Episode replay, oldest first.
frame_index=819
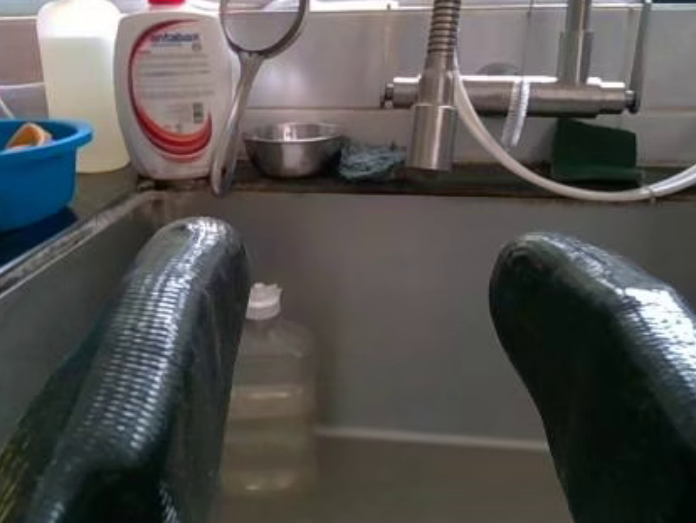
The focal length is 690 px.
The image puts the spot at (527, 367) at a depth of four inches.
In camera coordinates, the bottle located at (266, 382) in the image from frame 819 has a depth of twenty inches.
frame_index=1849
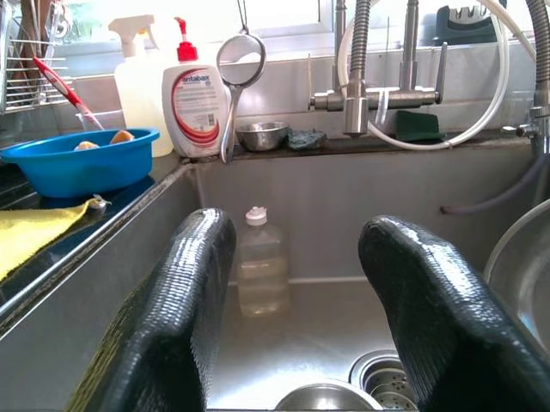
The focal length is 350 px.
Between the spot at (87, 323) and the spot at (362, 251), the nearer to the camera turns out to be the spot at (362, 251).
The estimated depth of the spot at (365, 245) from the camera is four inches.
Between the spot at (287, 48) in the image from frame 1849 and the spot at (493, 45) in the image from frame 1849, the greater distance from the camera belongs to the spot at (287, 48) in the image from frame 1849.
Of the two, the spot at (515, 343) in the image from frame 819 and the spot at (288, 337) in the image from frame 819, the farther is the spot at (288, 337) in the image from frame 819.
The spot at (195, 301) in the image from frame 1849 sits two inches from the camera.
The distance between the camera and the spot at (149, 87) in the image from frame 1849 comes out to twenty inches.
